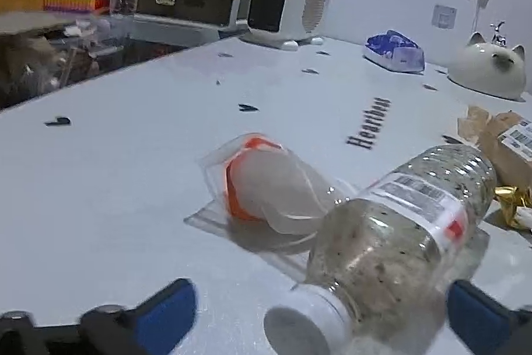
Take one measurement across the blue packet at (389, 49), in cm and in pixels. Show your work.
Actual size ≈ 14.1 cm
Opposite edges: (367, 38), (425, 67)
Size in pixels = sqrt((425 - 367)^2 + (67 - 38)^2) = 65 px
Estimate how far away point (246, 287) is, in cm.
23.2
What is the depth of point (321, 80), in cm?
68.0
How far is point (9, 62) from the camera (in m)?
0.709
